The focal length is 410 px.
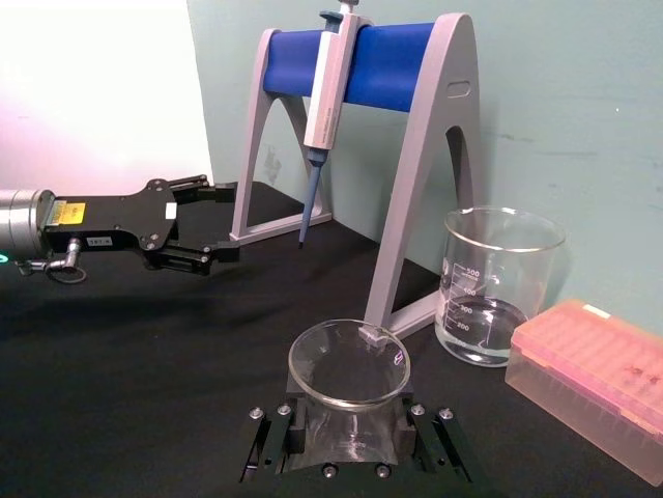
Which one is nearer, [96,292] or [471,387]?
[471,387]

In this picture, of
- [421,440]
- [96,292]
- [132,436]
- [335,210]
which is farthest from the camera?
[335,210]

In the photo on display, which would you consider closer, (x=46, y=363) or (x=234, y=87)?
(x=46, y=363)

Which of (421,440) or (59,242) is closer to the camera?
(421,440)

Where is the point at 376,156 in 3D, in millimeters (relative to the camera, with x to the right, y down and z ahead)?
(63, -123, 538)

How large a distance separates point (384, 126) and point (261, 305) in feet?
0.877

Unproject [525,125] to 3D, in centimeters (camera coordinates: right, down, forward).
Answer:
(17.6, -11.1, 36.2)

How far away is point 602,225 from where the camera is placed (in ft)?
1.088

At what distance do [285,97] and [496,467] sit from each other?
1.570ft

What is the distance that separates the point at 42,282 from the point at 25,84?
57.4 cm

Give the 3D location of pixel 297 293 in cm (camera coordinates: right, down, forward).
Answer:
(-3.5, 4.9, 45.9)

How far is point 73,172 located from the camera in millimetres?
923

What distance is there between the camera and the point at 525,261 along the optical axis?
0.304 meters

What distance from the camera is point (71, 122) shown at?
883mm

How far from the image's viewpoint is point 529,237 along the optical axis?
34.6cm

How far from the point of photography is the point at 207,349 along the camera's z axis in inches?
14.71

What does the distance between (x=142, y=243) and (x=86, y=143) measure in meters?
0.755

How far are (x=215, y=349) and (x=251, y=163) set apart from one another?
268mm

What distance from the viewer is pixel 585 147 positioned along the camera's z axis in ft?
1.071

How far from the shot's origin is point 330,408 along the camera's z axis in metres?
0.137

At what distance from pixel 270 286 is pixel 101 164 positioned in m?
0.705

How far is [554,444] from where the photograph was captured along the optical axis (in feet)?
0.928

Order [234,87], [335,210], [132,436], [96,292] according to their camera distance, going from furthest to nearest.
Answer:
[234,87], [335,210], [96,292], [132,436]
